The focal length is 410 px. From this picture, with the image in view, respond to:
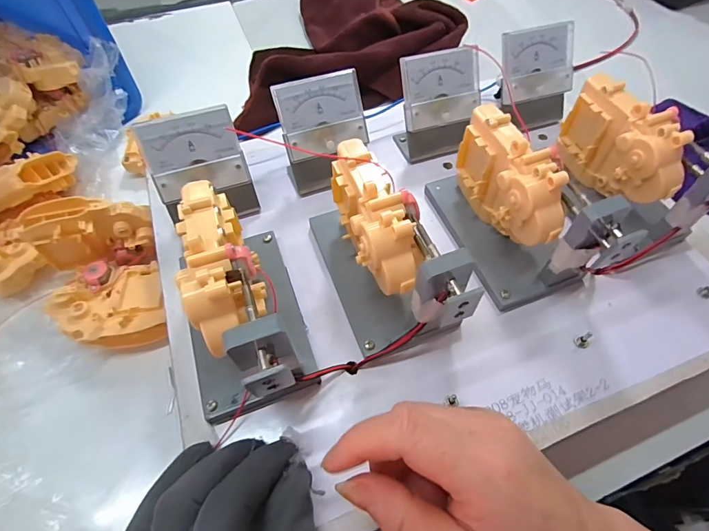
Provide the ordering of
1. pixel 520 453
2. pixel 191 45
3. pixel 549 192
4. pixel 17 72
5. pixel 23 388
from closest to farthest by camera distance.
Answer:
pixel 520 453 → pixel 549 192 → pixel 23 388 → pixel 17 72 → pixel 191 45

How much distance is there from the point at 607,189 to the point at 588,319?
0.109m

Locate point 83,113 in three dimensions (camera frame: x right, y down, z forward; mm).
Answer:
(-295, -167, 457)

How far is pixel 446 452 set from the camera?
16.6 centimetres

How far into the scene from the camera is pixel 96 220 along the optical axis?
0.339 meters

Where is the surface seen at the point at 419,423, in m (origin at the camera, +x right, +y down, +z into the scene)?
(0.028, 0.068, 0.176)

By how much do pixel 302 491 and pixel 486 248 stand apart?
0.197 metres

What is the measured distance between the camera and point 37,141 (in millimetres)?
455

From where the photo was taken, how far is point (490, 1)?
0.645m

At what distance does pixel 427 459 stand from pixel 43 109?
0.519m

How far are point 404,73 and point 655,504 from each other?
0.568m

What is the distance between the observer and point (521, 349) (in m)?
0.262

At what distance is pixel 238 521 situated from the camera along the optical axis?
0.611 feet

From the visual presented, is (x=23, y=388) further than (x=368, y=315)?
Yes

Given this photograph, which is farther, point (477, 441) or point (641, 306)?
point (641, 306)

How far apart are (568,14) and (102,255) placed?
0.718 m

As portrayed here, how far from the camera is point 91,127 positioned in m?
0.459

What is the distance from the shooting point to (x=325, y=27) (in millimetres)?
585

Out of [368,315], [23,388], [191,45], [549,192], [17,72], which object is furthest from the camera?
[191,45]

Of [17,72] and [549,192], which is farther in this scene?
[17,72]

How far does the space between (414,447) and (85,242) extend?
1.029 ft

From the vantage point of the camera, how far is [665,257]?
29.6 centimetres

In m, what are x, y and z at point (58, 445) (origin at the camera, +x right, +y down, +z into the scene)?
(-0.211, 0.129, 0.303)
